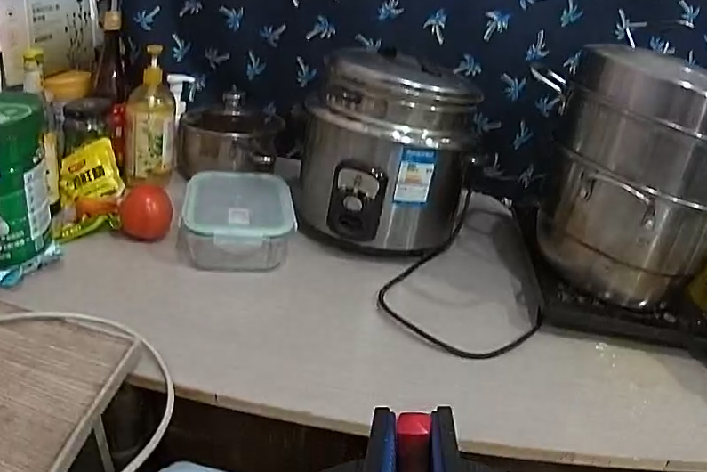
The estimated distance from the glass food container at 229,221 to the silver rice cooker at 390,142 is 0.224 metres.
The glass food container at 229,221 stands 0.069 metres high.
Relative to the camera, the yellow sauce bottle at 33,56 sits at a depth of 0.564 metres.
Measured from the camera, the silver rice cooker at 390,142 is 0.679 metres away.
